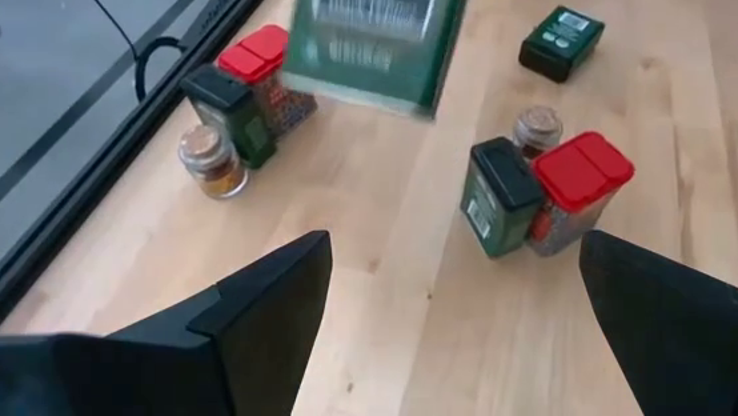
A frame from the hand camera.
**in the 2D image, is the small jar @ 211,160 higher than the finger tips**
Yes.

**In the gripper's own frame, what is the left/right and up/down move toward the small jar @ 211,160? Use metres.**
Left 0.172 m, down 0.046 m.

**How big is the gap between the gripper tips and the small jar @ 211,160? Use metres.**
0.290 m.

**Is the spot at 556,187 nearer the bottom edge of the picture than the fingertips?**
No.

